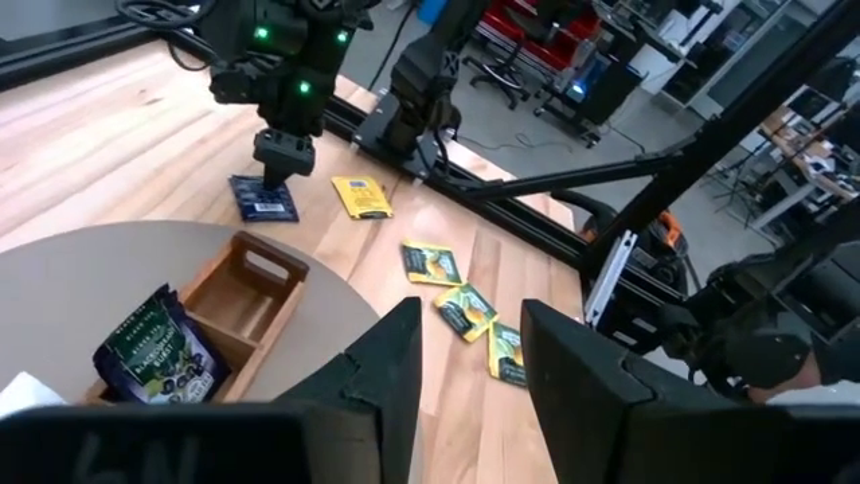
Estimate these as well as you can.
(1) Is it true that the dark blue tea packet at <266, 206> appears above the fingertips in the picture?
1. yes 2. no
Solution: 1. yes
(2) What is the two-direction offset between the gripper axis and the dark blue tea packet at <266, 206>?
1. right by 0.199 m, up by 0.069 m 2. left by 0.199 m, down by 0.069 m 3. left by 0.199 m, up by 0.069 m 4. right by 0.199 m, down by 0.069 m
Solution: 2. left by 0.199 m, down by 0.069 m
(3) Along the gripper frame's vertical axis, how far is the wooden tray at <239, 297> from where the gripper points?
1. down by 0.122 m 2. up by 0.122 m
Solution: 1. down by 0.122 m
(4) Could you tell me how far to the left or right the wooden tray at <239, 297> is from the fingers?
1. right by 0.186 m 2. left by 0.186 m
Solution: 2. left by 0.186 m
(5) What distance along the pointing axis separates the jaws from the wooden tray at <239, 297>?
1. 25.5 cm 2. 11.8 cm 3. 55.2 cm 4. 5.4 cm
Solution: 1. 25.5 cm
